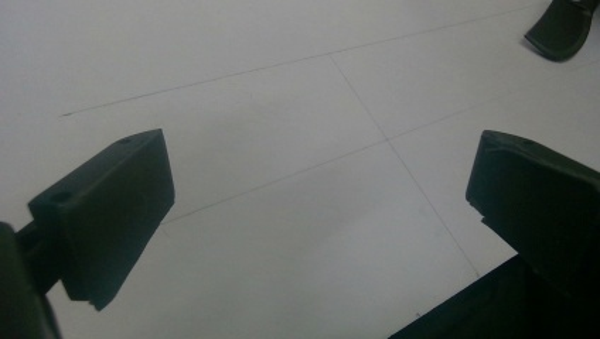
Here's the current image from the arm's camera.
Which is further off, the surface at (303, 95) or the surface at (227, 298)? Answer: the surface at (303, 95)
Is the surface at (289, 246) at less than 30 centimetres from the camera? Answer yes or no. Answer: yes
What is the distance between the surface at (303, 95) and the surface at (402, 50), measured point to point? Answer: 11.4 centimetres
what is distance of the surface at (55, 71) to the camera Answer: 20.5 centimetres
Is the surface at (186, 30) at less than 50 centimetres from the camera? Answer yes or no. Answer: yes
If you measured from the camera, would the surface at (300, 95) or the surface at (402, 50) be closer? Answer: the surface at (300, 95)
